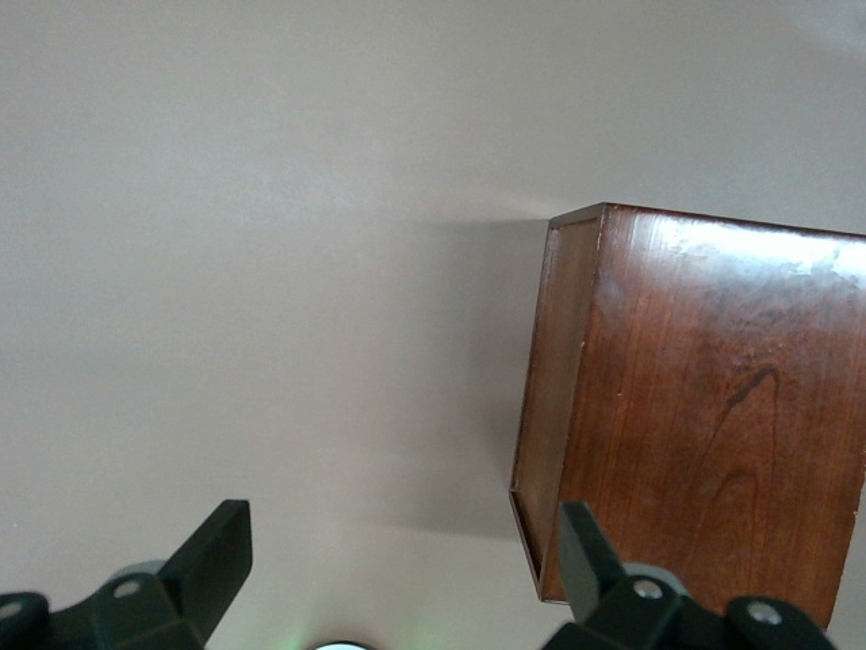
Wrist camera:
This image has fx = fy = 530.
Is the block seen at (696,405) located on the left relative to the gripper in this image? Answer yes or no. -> no
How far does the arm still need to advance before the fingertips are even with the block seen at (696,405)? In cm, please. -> Estimated 26.7 centimetres.
